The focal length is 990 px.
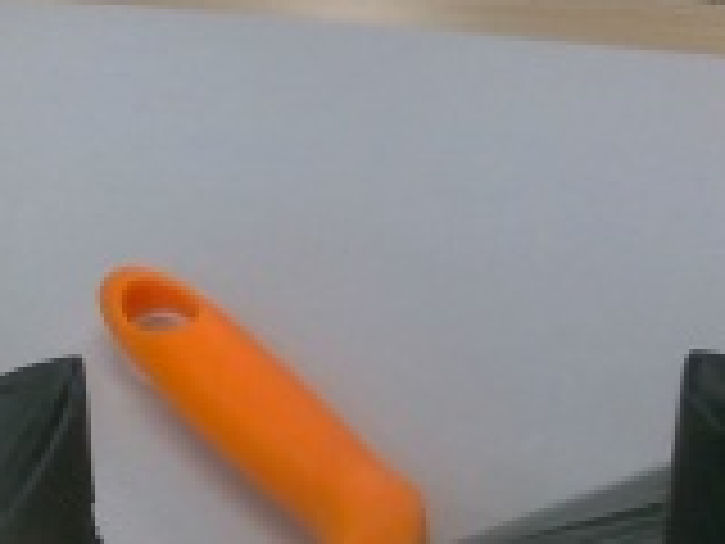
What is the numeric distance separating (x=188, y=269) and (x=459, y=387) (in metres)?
0.087

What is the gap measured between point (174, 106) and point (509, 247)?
14.6 centimetres

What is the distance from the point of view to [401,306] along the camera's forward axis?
24.5cm

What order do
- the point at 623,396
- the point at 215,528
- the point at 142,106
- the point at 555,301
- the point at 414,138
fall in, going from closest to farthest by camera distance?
the point at 215,528 < the point at 623,396 < the point at 555,301 < the point at 414,138 < the point at 142,106

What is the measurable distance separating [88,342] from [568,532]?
126 mm

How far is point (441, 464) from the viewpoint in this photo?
0.200 meters

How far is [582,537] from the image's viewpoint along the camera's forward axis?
0.594 ft

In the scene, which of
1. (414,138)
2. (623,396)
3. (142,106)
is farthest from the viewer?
(142,106)

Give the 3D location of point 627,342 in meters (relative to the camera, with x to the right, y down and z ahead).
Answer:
(0.060, 0.017, 0.229)

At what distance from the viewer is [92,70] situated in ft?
1.259

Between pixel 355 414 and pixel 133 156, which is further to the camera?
pixel 133 156

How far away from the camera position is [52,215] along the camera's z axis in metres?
0.295

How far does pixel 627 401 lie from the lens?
0.699ft

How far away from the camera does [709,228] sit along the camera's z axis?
0.867 ft

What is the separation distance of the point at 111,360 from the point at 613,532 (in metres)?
0.123

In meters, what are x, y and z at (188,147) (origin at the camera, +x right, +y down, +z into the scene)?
(-0.057, -0.040, 0.324)

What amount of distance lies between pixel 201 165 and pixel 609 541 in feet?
0.604

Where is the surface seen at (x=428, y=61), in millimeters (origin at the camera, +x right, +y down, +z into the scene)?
(23, -74, 362)

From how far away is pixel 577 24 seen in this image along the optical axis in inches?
16.90

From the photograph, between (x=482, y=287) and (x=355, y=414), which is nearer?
(x=355, y=414)

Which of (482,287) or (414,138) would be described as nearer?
(482,287)

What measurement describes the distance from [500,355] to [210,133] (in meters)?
0.146

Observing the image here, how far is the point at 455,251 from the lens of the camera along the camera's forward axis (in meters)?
0.264
